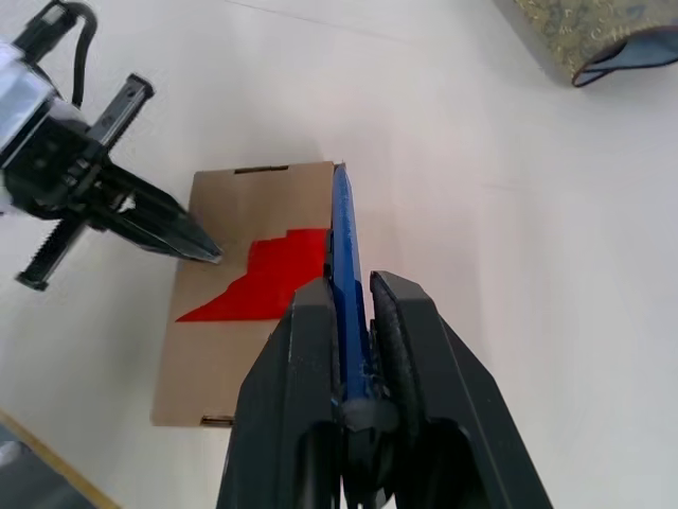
Can you tell how far point (251, 389) is from the camera (cm)? Answer in a sentence.
Point (251, 389) sits about 6.3 cm away.
Work out how far point (206, 483) is from the camera's viewpoint. (in cm) Tell me briefly.
25.8 cm or so.
How far back from the lens is point (618, 50) (cm)? Tell me briefly.
About 29.3 cm.
